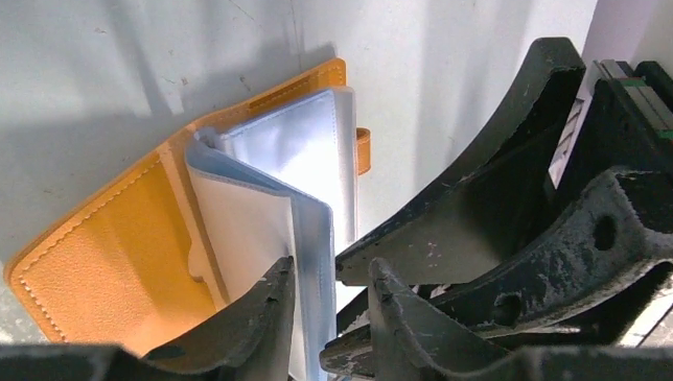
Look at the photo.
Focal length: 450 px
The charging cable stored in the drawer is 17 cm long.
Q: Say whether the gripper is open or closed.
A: Partly open
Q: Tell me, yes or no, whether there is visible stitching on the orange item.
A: Yes, there is stitching along its edge.
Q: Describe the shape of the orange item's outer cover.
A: Roughly rectangular with rounded corners
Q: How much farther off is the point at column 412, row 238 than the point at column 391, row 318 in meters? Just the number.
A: 0.078
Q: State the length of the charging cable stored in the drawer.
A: The charging cable is 17 cm long.
